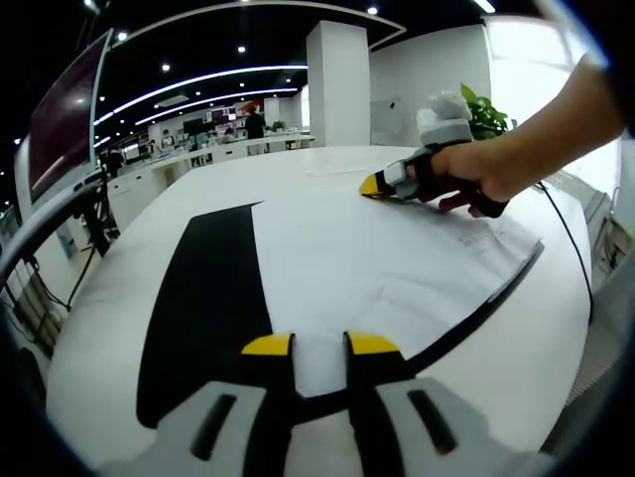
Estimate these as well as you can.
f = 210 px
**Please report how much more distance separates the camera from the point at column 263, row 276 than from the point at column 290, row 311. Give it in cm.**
~3.4 centimeters

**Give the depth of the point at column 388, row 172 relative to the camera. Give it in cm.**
~25.1 centimeters

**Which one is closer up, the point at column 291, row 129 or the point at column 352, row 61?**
the point at column 352, row 61

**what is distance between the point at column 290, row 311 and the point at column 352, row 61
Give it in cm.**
~320.0 centimeters

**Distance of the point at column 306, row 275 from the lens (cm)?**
~17.1 centimeters

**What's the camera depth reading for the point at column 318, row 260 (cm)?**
~18.7 centimeters

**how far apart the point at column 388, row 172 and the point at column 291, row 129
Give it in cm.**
~573.8 centimeters

